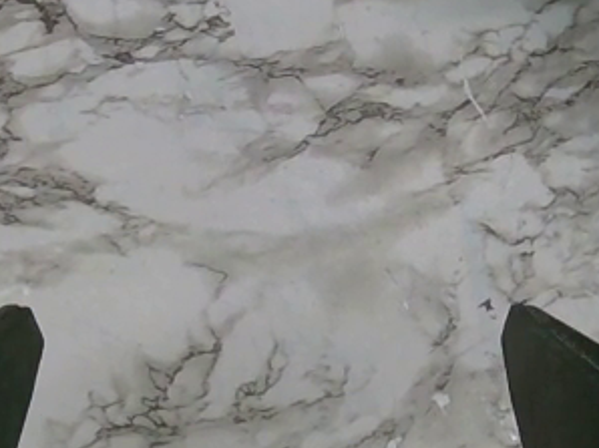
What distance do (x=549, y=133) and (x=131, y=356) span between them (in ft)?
0.704

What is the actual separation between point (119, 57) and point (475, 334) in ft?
0.634

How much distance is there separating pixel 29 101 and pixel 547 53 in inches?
9.30

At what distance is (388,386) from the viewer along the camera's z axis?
0.336 meters

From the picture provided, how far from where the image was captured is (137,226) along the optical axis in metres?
0.318

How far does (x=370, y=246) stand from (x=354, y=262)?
0.033 ft

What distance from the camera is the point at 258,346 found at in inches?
12.76

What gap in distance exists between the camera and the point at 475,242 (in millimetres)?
353

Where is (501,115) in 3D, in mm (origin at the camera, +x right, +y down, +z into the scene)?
(94, -50, 364)

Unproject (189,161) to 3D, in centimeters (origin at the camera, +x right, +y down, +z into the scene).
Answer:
(-4.5, -2.6, 32.6)

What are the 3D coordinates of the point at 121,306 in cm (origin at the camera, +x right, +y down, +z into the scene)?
(-7.0, 3.3, 31.3)

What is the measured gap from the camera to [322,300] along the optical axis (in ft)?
1.092

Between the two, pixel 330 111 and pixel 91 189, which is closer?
pixel 91 189

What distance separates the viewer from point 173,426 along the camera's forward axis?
0.312 m

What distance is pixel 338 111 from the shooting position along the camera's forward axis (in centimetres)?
34.5

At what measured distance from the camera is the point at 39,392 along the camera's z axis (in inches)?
11.87

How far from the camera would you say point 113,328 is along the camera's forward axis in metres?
0.311

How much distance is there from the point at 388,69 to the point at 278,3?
57 mm

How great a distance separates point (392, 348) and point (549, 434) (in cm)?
21.6
